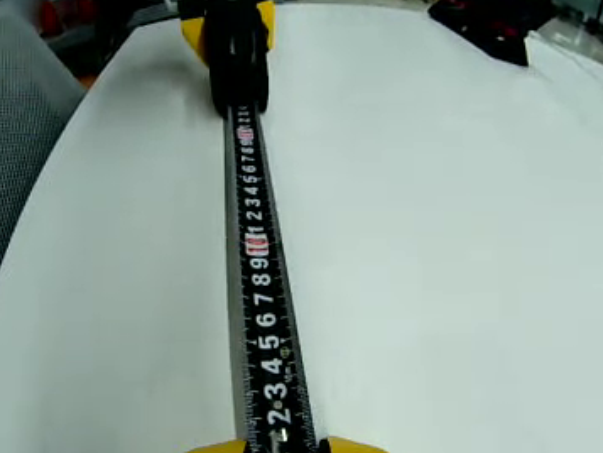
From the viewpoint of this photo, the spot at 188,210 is 7.7 inches away.
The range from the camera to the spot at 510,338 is 5.9 inches.
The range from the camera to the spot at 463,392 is 5.3 inches.
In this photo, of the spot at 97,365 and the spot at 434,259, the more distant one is the spot at 434,259.
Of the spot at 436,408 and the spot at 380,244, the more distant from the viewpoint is the spot at 380,244.
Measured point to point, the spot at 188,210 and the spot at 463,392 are 6.7 inches apart.
